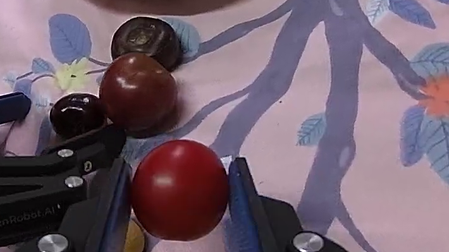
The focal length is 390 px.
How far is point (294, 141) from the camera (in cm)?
17.3
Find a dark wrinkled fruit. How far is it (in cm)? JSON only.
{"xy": [143, 34], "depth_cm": 23.2}
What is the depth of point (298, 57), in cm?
20.2
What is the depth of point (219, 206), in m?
0.12
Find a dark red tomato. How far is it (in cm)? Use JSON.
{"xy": [178, 185], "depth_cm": 11.1}
